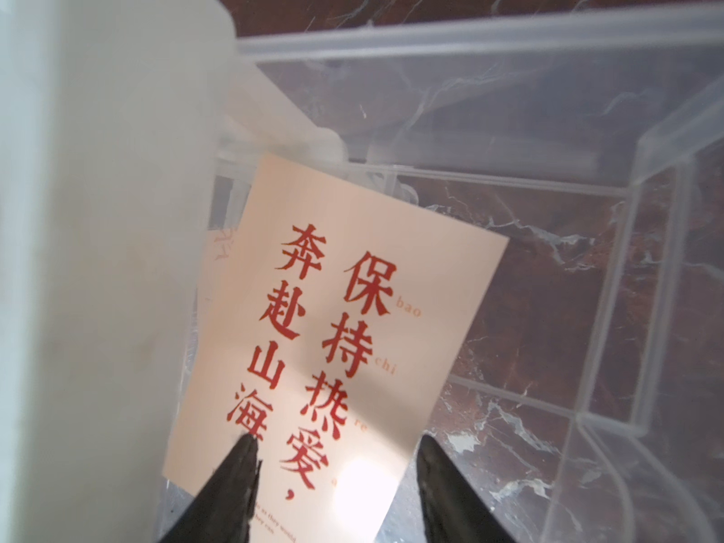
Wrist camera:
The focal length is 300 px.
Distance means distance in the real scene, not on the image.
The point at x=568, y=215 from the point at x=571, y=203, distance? 0.7 centimeters.
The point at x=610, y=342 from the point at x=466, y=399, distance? 9.6 centimeters.
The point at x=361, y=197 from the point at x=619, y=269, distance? 19.2 centimeters.
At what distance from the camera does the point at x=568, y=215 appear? 21.7 centimeters.
